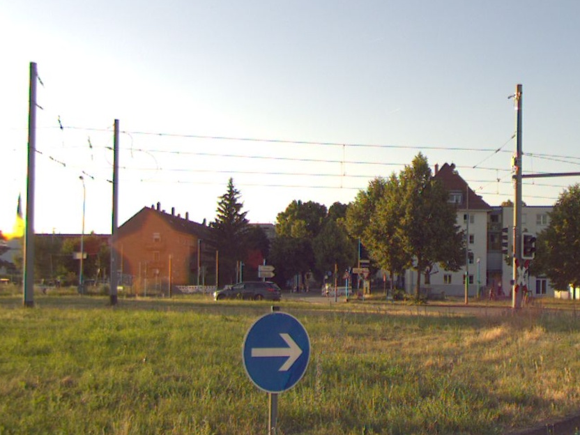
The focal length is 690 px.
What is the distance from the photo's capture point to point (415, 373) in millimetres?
8117

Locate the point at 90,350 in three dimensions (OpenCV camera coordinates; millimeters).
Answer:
(-2663, 1743, 9459)

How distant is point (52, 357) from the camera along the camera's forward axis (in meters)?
8.77

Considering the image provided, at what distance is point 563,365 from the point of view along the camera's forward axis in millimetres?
9220

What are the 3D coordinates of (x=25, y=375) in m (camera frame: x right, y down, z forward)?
(-2.81, 1.63, 7.54)

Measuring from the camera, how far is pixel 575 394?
702cm

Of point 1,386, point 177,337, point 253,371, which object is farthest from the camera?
point 177,337

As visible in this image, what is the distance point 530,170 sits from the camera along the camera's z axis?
25.9 meters

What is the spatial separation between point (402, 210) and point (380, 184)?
49.0 feet

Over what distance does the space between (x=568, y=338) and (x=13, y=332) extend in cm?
1052

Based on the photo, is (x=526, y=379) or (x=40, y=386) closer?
(x=40, y=386)

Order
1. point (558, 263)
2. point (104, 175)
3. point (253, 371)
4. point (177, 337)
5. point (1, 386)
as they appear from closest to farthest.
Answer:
point (253, 371), point (1, 386), point (177, 337), point (104, 175), point (558, 263)

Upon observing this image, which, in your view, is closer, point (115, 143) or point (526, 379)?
point (526, 379)

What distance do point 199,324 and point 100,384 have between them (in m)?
6.88

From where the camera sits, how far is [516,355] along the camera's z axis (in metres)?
10.5

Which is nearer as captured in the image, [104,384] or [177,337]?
[104,384]

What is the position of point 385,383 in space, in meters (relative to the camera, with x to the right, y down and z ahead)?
(1.06, 1.75, 7.41)

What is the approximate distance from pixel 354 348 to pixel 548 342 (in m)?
4.07

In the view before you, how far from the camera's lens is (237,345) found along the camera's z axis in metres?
5.07

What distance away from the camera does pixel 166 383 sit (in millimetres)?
7155

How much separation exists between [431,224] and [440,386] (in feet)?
161

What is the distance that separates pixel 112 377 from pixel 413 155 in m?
53.8

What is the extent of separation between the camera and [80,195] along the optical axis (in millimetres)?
63689
